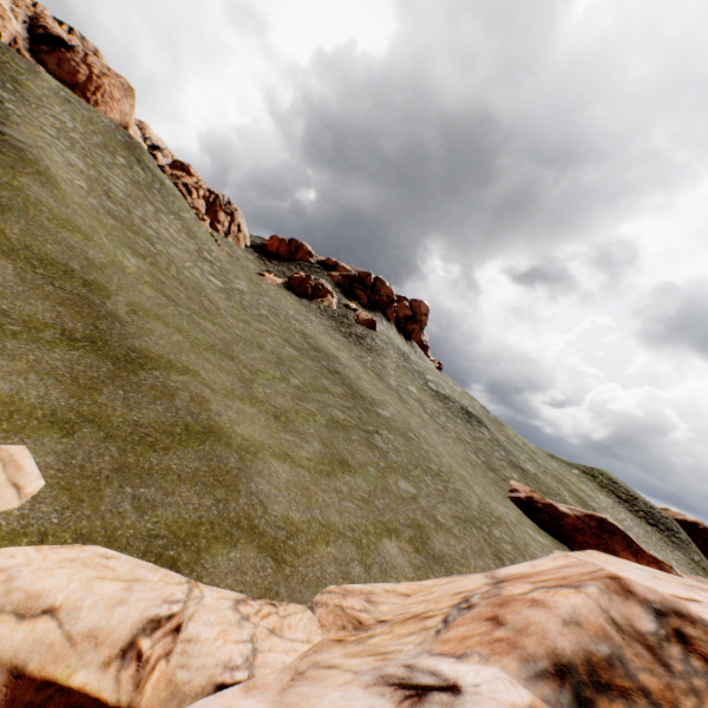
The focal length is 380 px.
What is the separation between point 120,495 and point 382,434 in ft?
45.6

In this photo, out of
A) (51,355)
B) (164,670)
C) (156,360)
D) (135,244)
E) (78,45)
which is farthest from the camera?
(78,45)

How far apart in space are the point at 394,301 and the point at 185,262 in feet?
116

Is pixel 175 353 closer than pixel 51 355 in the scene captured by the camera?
No

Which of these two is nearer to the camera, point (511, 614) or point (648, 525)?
point (511, 614)

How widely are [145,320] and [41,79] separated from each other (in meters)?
33.4

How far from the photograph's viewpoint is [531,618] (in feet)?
17.5

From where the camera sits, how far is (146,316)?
1408 cm

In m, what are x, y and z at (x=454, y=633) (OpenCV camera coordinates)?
(1.55, 4.30, 5.77)

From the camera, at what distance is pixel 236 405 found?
13.6 metres

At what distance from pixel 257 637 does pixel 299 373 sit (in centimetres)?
1566

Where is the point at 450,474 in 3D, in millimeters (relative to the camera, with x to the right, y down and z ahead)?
(5302, 6662, 20689)

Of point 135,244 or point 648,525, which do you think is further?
point 648,525

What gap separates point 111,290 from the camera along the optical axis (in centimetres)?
1372

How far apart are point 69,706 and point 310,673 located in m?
2.97

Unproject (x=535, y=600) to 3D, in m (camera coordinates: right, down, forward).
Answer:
(2.83, 3.85, 5.84)

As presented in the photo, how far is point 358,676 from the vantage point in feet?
16.8

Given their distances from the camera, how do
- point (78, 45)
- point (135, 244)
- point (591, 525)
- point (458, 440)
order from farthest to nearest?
1. point (78, 45)
2. point (458, 440)
3. point (591, 525)
4. point (135, 244)

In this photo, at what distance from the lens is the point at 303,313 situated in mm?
38376

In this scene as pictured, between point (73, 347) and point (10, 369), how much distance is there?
205 cm

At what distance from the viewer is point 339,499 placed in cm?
1270

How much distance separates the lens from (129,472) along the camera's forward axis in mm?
8360

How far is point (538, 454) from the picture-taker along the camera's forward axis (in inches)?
2165
